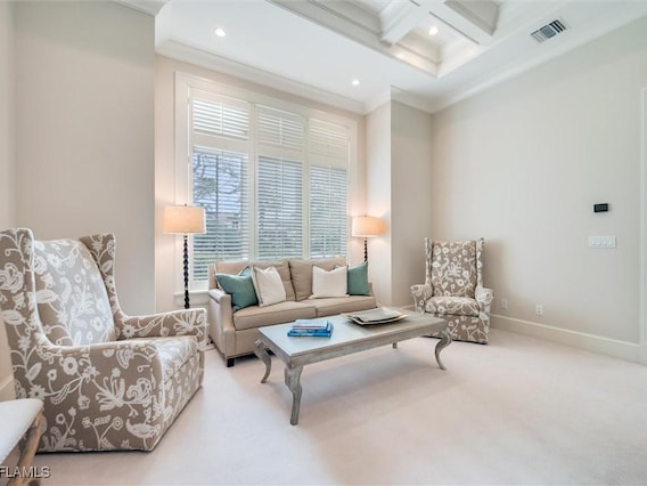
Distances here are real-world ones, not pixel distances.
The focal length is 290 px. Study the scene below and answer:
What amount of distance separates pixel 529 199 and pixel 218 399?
3854 mm

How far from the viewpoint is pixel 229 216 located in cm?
359

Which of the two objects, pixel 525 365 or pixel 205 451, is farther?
pixel 525 365

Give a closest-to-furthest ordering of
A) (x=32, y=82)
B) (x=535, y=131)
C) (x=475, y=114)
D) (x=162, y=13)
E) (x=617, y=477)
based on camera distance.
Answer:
(x=617, y=477) → (x=32, y=82) → (x=162, y=13) → (x=535, y=131) → (x=475, y=114)

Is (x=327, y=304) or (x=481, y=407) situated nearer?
(x=481, y=407)

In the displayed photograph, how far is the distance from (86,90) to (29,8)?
1.96 feet

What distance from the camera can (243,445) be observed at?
5.27 feet

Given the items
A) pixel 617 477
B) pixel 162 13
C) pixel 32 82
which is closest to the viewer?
pixel 617 477

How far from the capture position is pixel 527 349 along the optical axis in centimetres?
289

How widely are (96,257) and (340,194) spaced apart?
3.11m

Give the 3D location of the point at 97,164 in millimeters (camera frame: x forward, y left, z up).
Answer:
(2432, 1842, 641)

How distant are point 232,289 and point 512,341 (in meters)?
3.10

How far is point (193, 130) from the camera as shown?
133 inches

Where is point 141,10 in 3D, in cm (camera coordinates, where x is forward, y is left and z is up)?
(258, 158, 203)

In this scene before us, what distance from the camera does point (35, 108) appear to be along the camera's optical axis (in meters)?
2.25

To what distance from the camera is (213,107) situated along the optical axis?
3.52 metres

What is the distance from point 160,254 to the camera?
3170mm

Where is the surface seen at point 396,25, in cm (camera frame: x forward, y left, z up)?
(299, -79, 230)

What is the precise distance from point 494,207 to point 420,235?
1.09 m

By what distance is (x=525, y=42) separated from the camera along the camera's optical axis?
9.94 ft

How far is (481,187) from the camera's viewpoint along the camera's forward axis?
12.6 feet

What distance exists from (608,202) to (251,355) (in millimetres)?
3881

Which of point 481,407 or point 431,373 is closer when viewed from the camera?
point 481,407
